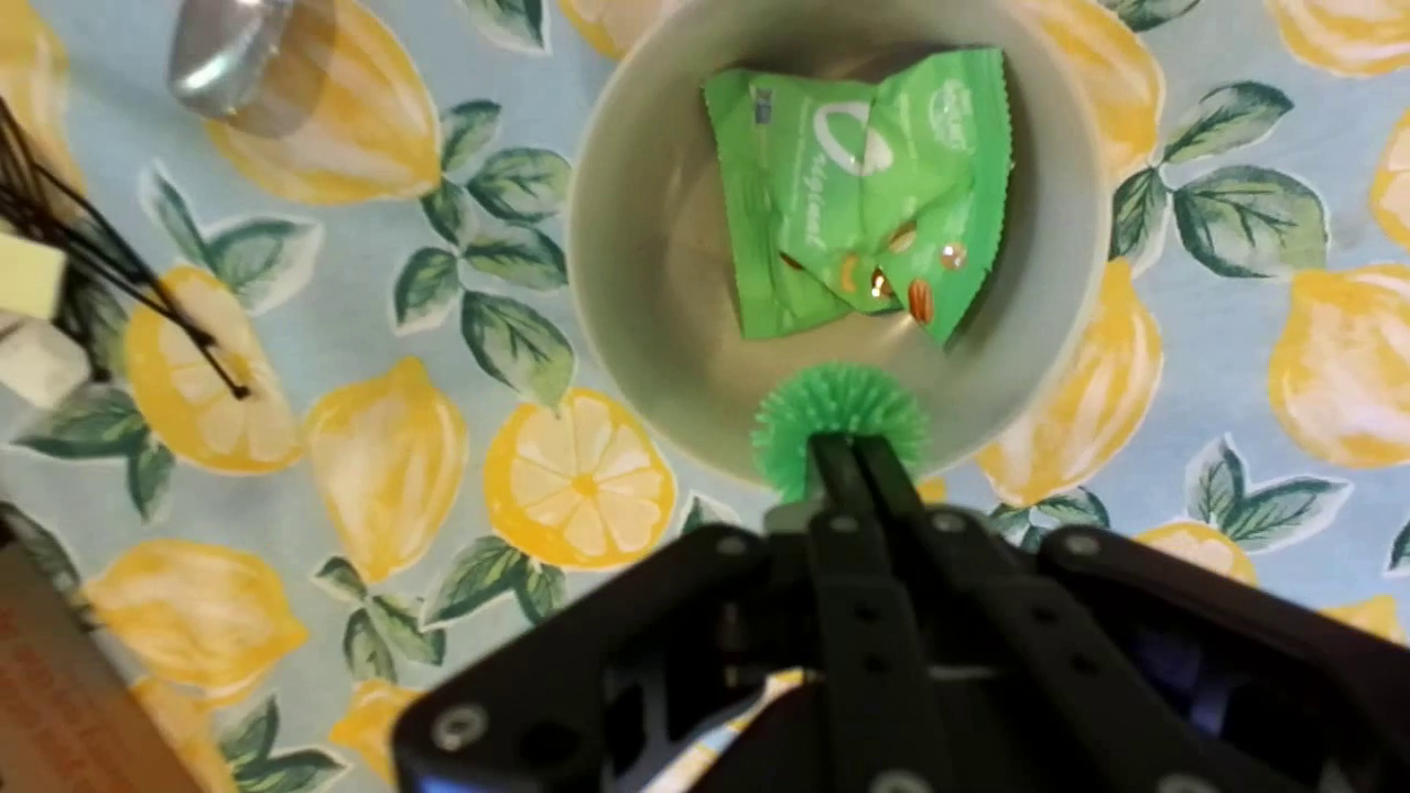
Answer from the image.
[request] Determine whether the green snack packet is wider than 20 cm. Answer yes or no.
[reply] No.
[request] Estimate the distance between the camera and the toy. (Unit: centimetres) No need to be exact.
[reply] 17 cm.
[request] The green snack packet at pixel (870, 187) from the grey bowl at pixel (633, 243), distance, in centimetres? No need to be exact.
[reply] 7 cm.
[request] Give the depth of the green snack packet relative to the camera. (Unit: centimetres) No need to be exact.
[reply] 24 cm.
